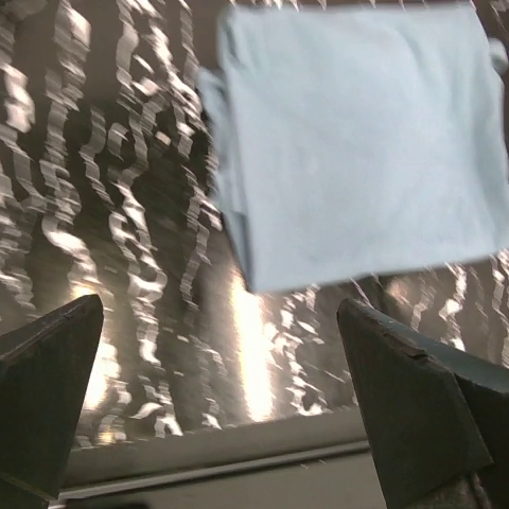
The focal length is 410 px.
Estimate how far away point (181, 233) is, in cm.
36.1
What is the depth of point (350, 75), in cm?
35.3
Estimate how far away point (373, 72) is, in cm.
35.7
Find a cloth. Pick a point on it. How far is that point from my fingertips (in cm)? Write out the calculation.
Where the fingertips would meet: pixel (221, 312), depth ~ 14.9 cm
Cloth: pixel (355, 117), depth ~ 35.1 cm
Ahead = object depth - fingertip depth = 35.1 - 14.9 = 20.2 cm
Right of the fingertips ~ 11.2 cm
Down from the fingertips ~ -14.0 cm
Straight-line distance = sqrt(ahead**2 + right**2 + down**2) = sqrt(20.2**2 + 11.2**2 + (-14.0)**2) = 27.0 cm
